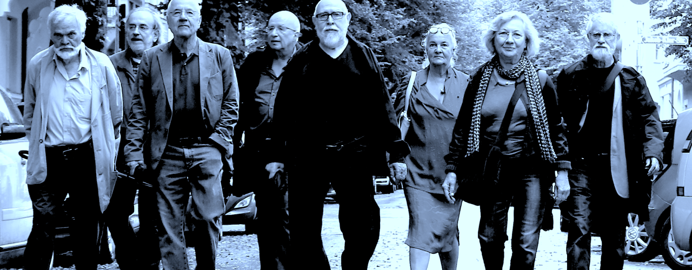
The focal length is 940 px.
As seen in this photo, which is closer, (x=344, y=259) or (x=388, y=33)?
(x=344, y=259)

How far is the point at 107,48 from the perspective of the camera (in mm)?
16016

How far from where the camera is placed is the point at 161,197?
20.9ft

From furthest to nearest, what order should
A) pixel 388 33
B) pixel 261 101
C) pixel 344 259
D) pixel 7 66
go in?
pixel 388 33 → pixel 7 66 → pixel 261 101 → pixel 344 259

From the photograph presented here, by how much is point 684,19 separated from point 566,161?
62.4 ft

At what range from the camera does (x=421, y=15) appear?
29172 mm

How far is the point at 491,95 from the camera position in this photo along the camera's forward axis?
612 cm

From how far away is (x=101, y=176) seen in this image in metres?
6.68

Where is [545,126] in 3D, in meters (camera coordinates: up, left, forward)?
(0.06, -1.27, 5.99)

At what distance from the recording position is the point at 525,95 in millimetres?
6012

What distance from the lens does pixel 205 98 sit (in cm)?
637

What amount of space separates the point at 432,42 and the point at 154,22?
2365 mm

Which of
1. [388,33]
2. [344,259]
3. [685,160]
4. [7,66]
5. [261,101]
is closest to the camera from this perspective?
[344,259]

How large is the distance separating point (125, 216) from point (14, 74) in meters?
10.8

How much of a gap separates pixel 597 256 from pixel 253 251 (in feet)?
12.3

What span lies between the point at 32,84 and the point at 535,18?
37512 mm

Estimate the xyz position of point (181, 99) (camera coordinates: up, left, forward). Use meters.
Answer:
(0.24, 1.11, 6.36)

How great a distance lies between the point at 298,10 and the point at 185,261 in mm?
13083

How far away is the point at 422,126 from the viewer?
22.4ft

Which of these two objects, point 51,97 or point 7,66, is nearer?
point 51,97

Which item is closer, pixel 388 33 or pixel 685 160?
pixel 685 160

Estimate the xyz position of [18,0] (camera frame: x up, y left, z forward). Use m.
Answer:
(2.50, 6.07, 17.36)

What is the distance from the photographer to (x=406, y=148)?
5922 millimetres
